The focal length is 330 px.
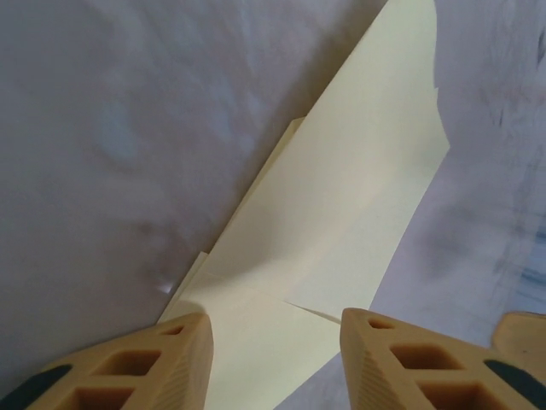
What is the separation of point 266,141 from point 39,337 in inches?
2.65

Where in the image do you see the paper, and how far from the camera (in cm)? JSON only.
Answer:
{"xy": [358, 196], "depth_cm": 13.1}

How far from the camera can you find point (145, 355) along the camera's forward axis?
7.2 centimetres

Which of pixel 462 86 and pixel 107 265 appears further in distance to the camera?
pixel 462 86

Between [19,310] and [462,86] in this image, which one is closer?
[19,310]

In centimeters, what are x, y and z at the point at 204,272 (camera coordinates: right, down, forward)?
(-1.7, 1.9, 8.9)

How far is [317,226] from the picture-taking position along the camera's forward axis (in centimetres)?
11.8

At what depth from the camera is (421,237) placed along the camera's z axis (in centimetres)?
18.7

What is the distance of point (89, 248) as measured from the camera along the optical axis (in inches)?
2.63

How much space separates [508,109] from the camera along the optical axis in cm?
23.2

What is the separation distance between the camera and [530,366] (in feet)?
0.51

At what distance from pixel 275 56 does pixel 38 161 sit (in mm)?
58

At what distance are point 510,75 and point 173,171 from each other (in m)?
0.24

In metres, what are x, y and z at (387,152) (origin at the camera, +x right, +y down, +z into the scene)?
(0.048, -0.021, 0.136)

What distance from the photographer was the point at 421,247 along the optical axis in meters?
0.19

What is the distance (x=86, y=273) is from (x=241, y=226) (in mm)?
40

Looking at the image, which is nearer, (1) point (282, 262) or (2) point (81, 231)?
(2) point (81, 231)

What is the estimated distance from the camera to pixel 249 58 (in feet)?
0.26
